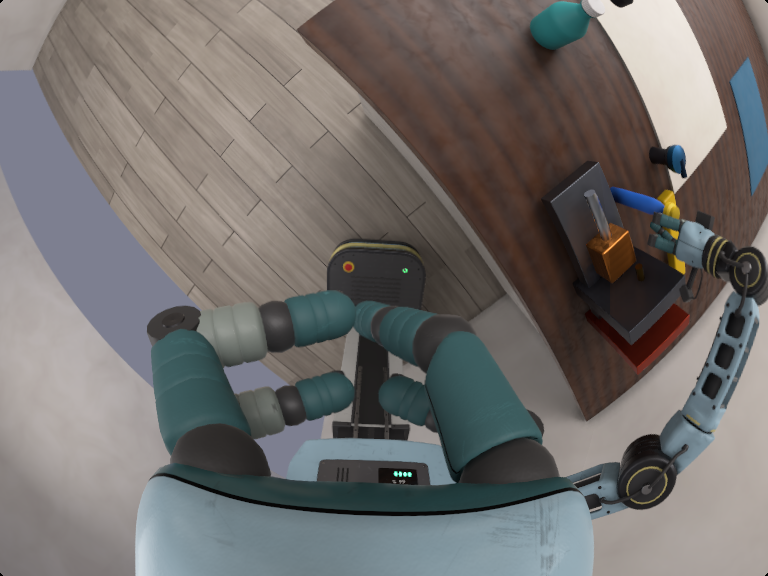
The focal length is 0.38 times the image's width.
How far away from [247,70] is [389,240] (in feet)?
3.74

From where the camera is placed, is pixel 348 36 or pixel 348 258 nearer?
pixel 348 36

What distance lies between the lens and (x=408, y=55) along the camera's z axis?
1.114 feet

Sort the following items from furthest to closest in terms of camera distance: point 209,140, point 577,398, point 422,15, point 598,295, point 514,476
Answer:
1. point 209,140
2. point 577,398
3. point 598,295
4. point 422,15
5. point 514,476

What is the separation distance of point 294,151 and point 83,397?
8.258 ft

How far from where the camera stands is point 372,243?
1.33 m

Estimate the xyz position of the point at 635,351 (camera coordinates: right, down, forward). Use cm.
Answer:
(47.4, 12.0, 38.8)

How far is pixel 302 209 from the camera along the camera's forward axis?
135.0cm

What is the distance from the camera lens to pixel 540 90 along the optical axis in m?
0.35

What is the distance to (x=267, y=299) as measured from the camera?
5.133ft

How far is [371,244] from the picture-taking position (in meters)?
1.26

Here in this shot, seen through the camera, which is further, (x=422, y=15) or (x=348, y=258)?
(x=348, y=258)

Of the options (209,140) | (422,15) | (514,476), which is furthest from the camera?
(209,140)

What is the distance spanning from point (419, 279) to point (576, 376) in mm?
772

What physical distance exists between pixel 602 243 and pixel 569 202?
95mm

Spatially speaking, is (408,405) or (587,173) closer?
(408,405)

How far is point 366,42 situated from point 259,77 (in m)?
1.12

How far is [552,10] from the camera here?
0.23 m

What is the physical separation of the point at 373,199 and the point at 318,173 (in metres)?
0.29

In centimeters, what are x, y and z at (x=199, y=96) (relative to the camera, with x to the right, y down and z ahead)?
(-96.1, -99.7, 104.8)

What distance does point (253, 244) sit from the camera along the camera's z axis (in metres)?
1.42

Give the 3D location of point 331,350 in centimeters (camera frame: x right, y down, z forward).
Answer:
(-32.3, 38.4, 172.3)

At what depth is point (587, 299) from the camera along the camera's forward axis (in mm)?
469
